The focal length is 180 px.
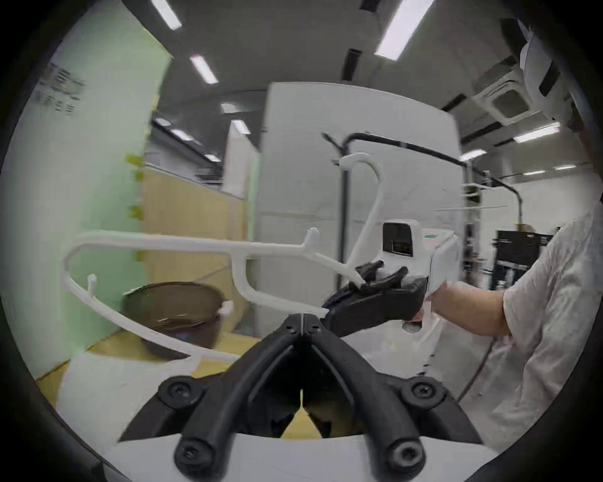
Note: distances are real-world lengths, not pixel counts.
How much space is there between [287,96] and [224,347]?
3.937ft

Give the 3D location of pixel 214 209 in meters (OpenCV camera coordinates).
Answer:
(-0.642, -0.240, 1.212)

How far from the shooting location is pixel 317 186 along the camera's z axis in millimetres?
832

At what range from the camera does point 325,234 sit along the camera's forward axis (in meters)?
0.86

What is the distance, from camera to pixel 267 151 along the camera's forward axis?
806 millimetres

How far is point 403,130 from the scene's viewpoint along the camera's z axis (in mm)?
739

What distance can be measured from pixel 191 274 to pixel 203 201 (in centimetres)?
48.0

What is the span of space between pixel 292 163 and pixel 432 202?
757mm

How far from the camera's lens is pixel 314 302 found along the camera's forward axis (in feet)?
2.95

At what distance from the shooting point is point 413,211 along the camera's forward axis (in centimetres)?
78.9

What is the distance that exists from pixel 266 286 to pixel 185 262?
0.49 meters

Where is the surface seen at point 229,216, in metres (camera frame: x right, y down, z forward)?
(-0.619, -0.212, 1.433)

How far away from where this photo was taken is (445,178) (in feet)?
2.44

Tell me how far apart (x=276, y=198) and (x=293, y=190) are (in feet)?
0.30

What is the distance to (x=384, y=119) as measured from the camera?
74.2 centimetres

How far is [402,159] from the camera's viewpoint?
759 mm

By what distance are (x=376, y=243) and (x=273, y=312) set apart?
2.021 ft

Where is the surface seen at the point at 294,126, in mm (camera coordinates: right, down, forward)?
(-36, -587, 787)
